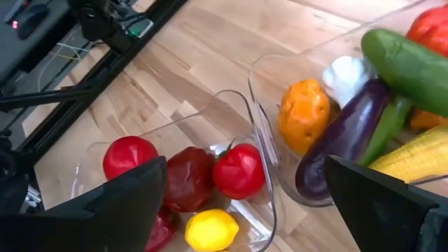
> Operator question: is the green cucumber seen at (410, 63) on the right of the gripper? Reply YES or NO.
YES
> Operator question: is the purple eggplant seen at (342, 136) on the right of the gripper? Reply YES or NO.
YES
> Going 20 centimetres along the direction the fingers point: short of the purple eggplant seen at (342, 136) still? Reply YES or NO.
NO
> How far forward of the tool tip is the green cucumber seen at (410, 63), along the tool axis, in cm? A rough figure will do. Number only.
11
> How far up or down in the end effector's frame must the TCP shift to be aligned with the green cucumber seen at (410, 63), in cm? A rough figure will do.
up: 4
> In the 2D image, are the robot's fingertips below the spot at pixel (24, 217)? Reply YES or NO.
NO
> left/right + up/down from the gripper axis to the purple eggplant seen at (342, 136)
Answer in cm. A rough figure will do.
right: 10; down: 3
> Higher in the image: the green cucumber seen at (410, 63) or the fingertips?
the green cucumber seen at (410, 63)
